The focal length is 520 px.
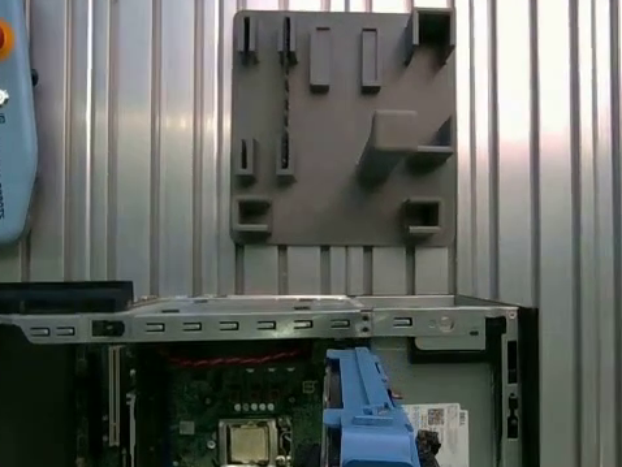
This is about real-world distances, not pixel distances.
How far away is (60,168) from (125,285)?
0.20 meters

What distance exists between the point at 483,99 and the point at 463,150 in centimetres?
5.2

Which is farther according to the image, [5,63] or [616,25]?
[616,25]

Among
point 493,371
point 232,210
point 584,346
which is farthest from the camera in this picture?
point 584,346

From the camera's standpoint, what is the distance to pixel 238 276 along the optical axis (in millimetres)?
475

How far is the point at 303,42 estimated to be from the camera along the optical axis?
47.9cm

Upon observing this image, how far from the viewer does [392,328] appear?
306mm

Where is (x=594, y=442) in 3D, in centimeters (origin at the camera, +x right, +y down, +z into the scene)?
(26.9, 19.9, 46.3)

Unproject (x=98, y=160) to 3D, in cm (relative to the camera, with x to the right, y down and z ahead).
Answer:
(-19.6, -6.7, 48.7)

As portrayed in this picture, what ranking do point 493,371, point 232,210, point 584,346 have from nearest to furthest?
point 493,371 < point 232,210 < point 584,346

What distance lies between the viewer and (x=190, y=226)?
0.48 meters

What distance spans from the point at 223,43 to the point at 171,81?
0.06 m

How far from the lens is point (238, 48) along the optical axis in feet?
1.52

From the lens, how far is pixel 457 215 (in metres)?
0.47

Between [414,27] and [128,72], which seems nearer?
[414,27]

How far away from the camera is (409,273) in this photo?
1.560 ft

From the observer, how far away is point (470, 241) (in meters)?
0.48

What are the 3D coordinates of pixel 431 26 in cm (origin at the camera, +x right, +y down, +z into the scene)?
(10.9, -18.6, 46.8)

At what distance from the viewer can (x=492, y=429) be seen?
1.022ft

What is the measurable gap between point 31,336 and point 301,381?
22.7 cm

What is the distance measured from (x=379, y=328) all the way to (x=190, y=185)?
0.833 feet

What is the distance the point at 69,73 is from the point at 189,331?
1.043ft

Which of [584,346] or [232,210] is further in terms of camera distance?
[584,346]
